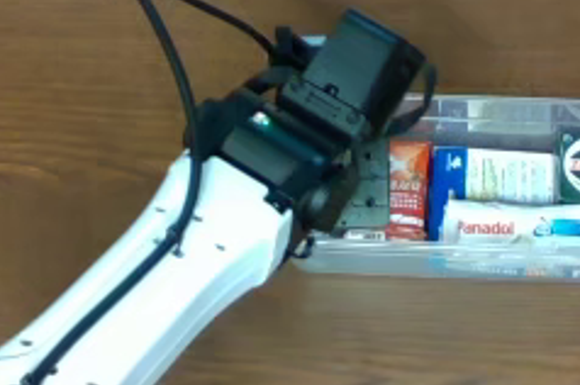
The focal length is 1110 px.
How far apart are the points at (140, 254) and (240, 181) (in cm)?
6.6
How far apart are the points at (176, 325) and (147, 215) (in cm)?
5.5
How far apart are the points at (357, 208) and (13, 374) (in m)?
0.329
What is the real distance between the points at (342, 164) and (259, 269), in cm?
7.5
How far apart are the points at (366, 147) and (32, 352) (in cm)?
32.9
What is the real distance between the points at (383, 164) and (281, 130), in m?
0.182
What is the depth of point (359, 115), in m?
0.607
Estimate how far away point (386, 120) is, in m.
0.641
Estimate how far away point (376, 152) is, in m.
0.733
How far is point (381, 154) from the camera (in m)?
0.733
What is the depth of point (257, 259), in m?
0.539
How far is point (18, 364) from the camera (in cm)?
45.6
